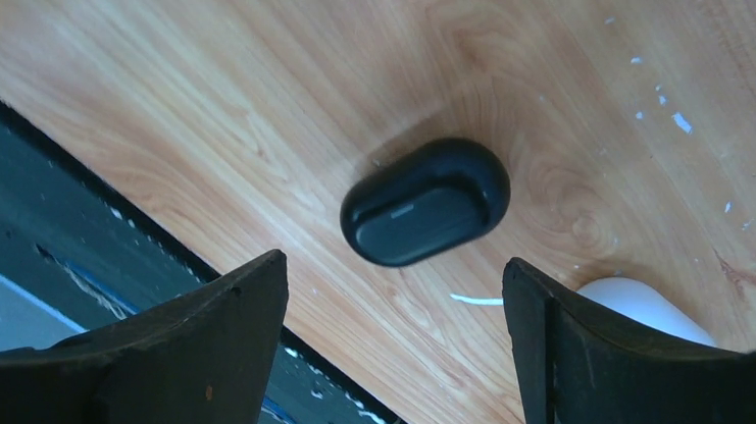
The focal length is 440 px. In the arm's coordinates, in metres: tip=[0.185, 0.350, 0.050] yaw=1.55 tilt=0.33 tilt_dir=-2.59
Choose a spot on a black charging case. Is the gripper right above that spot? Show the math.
Black charging case: pixel (430, 203)
Where the gripper would land: (402, 235)
Offset right in the picture ≈ 0.010 m
Offset up in the picture ≈ 0.015 m
Picture right, in the arm's axes = (cos(yaw), sin(yaw)) = (cos(1.55), sin(1.55)) = (0.021, 1.000)
Picture up, in the arm's axes = (-sin(yaw), cos(yaw)) = (-1.000, 0.021)
Move = offset right * picture right + offset up * picture up = 0.010 * (0.021, 1.000) + 0.015 * (-1.000, 0.021) = (-0.015, 0.010) m
Target = tip + move = (0.185, 0.350) + (-0.015, 0.010) = (0.170, 0.360) m
Length of the move = sqrt((-0.015)^2 + 0.010^2) = 0.018 m
Lined up (within 0.02 m)? 0.018 < 0.02, so yes
